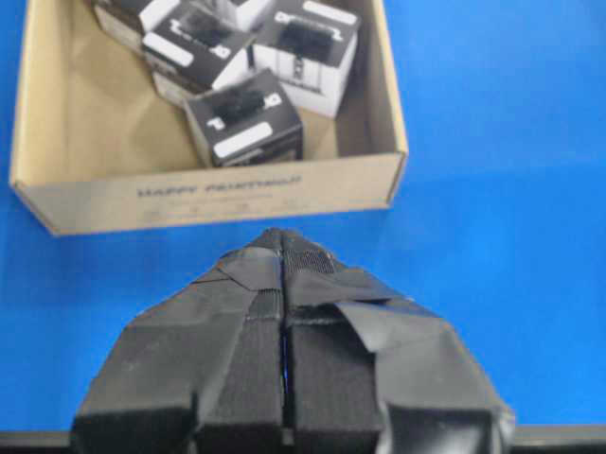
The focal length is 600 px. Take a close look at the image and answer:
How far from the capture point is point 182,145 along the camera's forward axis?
1.355ft

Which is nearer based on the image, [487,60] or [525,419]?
[525,419]

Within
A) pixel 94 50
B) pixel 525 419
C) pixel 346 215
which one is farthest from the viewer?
pixel 94 50

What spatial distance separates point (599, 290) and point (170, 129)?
0.983ft

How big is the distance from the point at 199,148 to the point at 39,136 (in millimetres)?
97

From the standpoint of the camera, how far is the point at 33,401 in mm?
344

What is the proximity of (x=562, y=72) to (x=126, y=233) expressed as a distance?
0.335 m

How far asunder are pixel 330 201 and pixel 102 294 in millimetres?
153

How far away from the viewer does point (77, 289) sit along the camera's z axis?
372 millimetres

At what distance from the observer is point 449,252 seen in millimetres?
385

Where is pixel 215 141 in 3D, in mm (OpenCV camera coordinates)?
(-44, -48, 352)

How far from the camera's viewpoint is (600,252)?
386mm

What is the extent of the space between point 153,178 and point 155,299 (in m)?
0.080

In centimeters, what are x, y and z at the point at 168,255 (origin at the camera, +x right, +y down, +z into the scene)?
(-7.8, 2.1, 38.1)

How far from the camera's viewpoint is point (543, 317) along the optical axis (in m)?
0.367

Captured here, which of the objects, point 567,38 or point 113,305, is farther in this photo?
point 567,38

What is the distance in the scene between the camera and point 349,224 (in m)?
0.392

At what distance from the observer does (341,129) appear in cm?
41.9

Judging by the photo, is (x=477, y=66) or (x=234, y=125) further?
(x=477, y=66)

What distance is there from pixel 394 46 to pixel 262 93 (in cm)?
14.0

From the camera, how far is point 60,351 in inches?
14.01

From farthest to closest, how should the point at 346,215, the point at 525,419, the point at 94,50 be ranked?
the point at 94,50, the point at 346,215, the point at 525,419

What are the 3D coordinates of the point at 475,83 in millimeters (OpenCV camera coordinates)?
(135, -102, 441)
